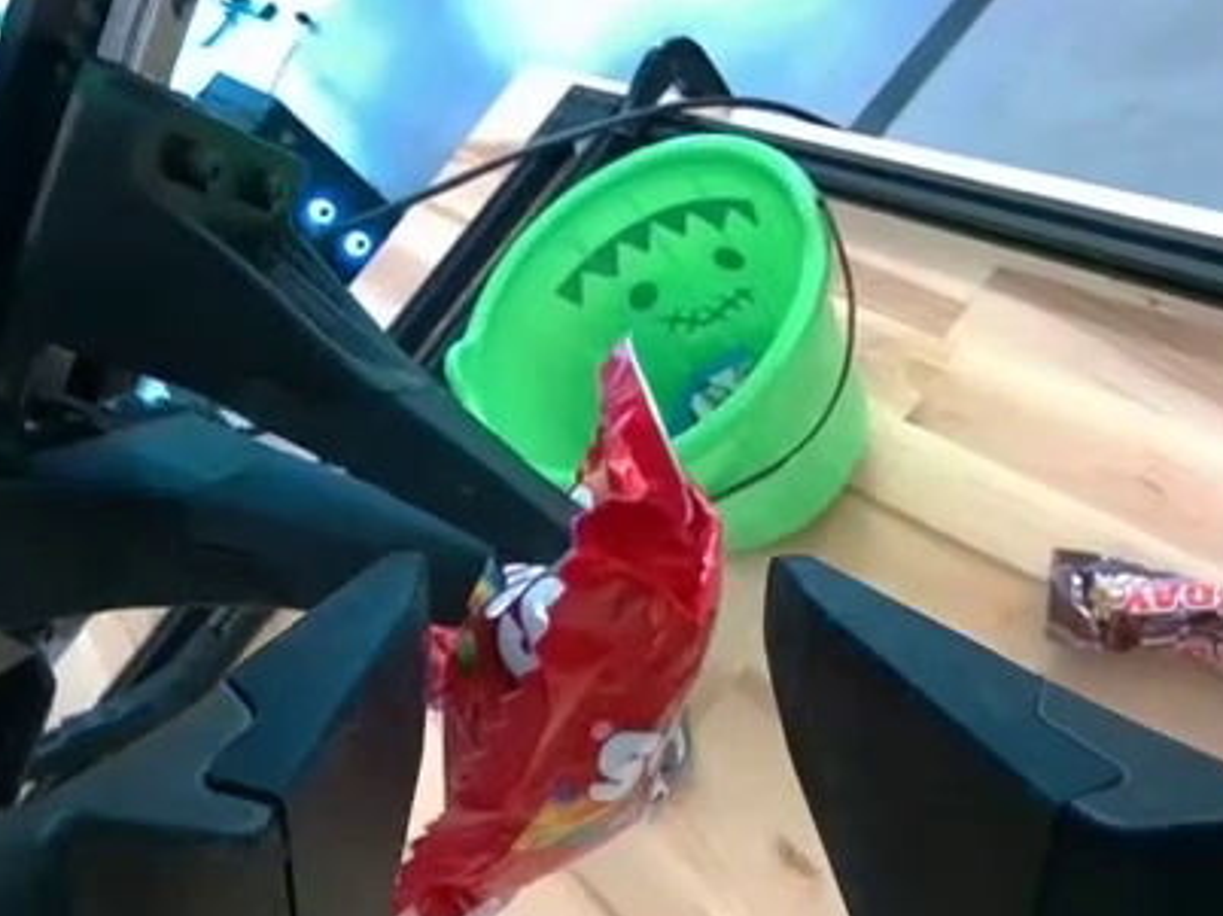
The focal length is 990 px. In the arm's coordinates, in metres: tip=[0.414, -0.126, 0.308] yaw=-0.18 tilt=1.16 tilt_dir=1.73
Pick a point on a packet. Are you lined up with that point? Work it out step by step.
Packet: pixel (582, 646)
Where the gripper would land, going straight down: (626, 609)
Offset right in the picture ≈ -0.001 m
Offset up in the picture ≈ -0.008 m
Picture right, in the arm's axes = (cos(yaw), sin(yaw)) = (cos(-0.18), sin(-0.18)) = (0.984, -0.179)
Picture up, in the arm's axes = (-sin(yaw), cos(yaw)) = (0.179, 0.984)
Move = offset right * picture right + offset up * picture up = -0.001 * (0.984, -0.179) + (-0.008) * (0.179, 0.984) = (-0.002, -0.008) m
New position = tip + move = (0.414, -0.126) + (-0.002, -0.008) = (0.412, -0.134) m
Length of the move = sqrt((-0.002)^2 + (-0.008)^2) = 0.008 m
Lined up (within 0.02 m)? 0.008 < 0.02, so yes
